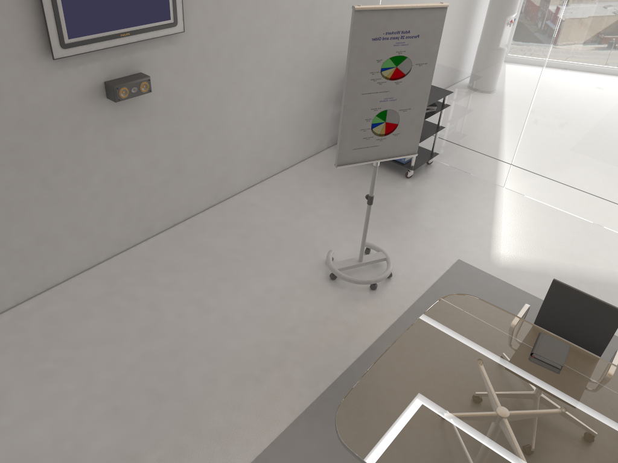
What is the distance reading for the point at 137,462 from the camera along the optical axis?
2952 millimetres

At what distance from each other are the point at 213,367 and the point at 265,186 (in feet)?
7.69

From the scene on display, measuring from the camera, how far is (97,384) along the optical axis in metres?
3.35

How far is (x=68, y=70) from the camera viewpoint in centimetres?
342

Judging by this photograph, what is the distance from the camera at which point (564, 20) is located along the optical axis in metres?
4.72

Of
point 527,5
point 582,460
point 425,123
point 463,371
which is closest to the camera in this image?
point 582,460

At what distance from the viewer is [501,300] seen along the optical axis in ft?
14.0

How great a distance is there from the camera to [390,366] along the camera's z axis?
2694 mm

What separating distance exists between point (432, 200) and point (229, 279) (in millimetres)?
2340

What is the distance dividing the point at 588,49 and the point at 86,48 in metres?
4.10

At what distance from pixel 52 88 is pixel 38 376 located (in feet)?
5.96

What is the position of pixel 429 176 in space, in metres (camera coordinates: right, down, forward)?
(1.31, -0.60, 5.84)

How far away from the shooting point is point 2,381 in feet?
10.9

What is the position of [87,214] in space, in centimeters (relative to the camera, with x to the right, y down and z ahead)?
(-165, -12, 399)

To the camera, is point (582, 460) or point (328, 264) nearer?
point (582, 460)

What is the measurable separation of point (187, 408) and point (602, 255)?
152 inches

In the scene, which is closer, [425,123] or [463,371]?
[463,371]

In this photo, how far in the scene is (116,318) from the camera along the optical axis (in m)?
3.82

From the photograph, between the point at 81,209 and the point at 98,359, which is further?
the point at 81,209

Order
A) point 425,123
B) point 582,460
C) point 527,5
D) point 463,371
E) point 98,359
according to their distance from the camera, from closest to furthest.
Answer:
point 582,460, point 463,371, point 98,359, point 527,5, point 425,123

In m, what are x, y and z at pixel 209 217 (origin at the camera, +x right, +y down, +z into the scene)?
(-0.91, -0.12, 4.91)

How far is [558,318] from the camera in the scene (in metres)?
3.28

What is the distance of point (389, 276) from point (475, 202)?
166 cm
